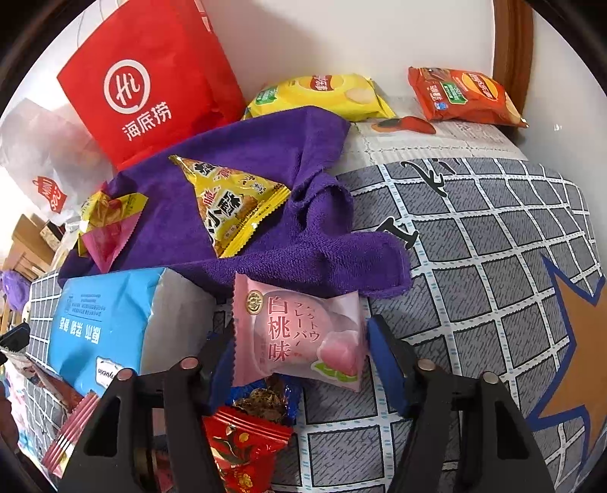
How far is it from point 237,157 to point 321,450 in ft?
0.901

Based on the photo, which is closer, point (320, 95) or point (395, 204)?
point (395, 204)

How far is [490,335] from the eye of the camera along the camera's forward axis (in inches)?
3.88

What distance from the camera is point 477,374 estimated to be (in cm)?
9.0

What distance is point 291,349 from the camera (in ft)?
0.328

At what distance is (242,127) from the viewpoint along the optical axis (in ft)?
0.776

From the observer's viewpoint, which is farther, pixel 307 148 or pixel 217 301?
pixel 307 148

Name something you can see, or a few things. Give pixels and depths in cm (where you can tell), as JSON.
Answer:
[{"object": "yellow triangular snack", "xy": [235, 204], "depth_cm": 15.4}, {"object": "red candy wrapper", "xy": [242, 435], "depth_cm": 8.0}, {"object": "pink peach-flavour packet", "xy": [299, 334], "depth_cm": 10.3}, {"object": "purple towel", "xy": [285, 242]}]

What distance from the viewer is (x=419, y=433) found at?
0.043m

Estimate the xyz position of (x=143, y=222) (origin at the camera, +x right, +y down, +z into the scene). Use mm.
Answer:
(-193, -42, 223)

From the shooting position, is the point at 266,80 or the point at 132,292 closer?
the point at 132,292

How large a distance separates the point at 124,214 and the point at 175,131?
0.422 feet

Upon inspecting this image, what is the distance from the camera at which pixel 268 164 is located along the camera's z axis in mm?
217

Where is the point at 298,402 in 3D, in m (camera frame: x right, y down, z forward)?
(-0.005, 0.072, 0.100)

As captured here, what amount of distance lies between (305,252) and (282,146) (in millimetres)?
167

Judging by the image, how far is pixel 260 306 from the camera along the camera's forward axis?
11.0 centimetres

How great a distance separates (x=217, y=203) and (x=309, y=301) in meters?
0.092

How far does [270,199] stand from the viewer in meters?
0.166
